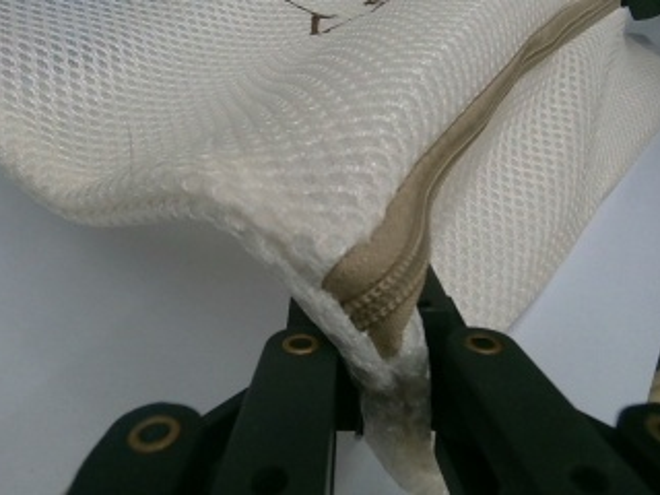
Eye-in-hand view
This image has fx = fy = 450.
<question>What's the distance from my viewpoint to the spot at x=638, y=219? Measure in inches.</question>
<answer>7.9 inches.</answer>
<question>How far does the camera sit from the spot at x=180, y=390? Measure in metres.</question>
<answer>0.121 metres.</answer>
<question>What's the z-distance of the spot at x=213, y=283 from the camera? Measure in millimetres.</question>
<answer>131 millimetres.</answer>
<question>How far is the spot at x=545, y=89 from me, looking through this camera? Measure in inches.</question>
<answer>6.9 inches.</answer>
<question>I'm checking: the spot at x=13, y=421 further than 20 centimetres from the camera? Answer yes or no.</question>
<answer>No.</answer>
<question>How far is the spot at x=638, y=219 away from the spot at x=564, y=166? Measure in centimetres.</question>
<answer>6.3 centimetres.</answer>
